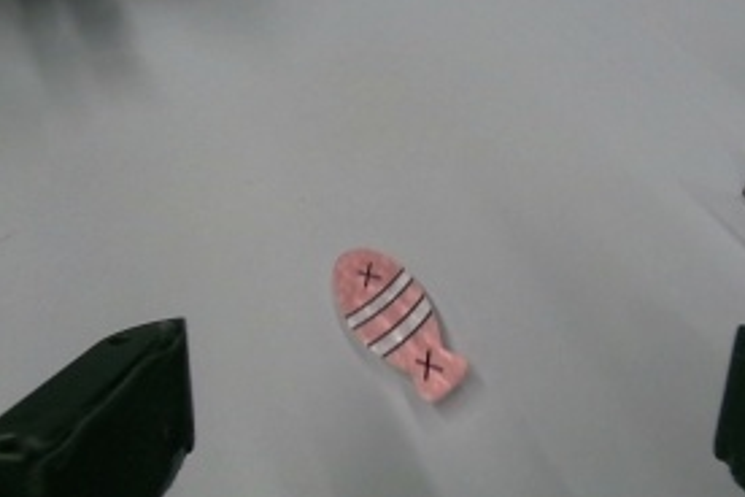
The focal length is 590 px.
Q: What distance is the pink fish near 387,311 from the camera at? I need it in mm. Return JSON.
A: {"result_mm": 170}
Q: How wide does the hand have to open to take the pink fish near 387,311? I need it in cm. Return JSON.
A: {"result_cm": 2.2}
